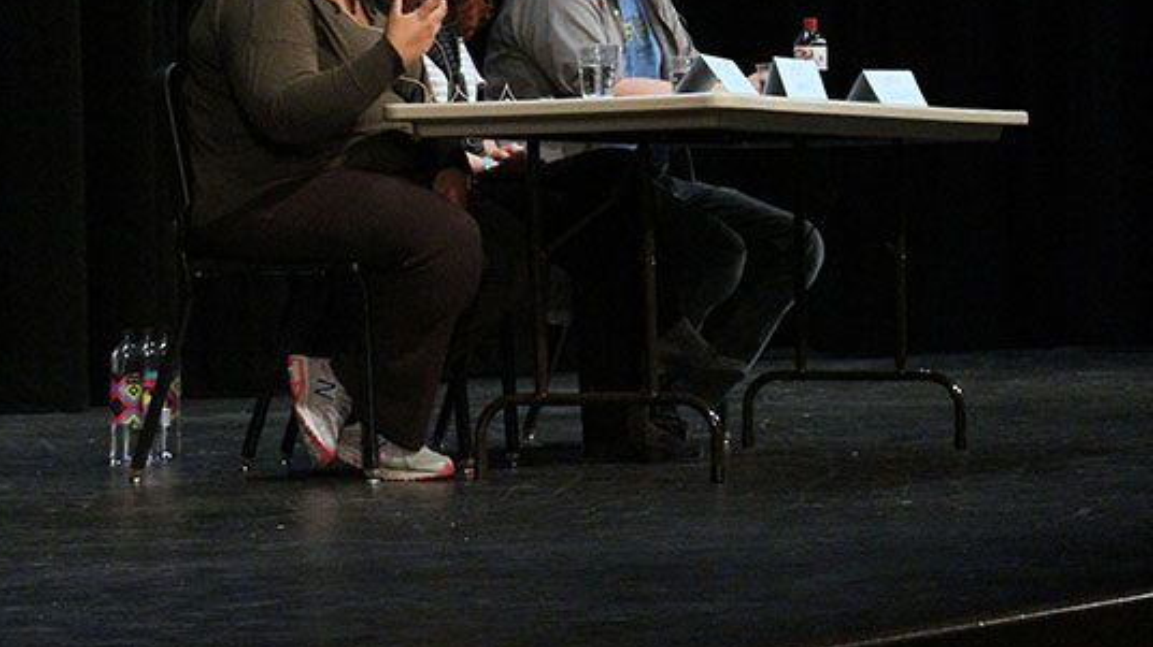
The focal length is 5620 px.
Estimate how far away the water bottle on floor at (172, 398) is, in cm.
857.8
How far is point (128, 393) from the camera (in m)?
8.305
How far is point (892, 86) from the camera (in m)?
8.320
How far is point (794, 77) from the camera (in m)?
8.055
